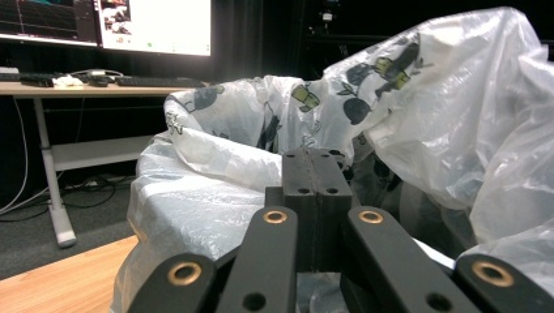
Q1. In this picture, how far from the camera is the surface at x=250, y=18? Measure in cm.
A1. The surface at x=250, y=18 sits about 176.6 cm away.

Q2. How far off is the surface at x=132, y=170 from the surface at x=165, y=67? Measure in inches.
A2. Somewhere around 30.3 in.

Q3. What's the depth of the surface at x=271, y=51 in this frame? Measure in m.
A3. Depth: 1.368 m.

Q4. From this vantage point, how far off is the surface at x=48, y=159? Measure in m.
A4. Around 1.428 m.

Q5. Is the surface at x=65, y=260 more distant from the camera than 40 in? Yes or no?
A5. No

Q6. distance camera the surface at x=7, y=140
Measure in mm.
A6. I'd estimate 1471 mm.

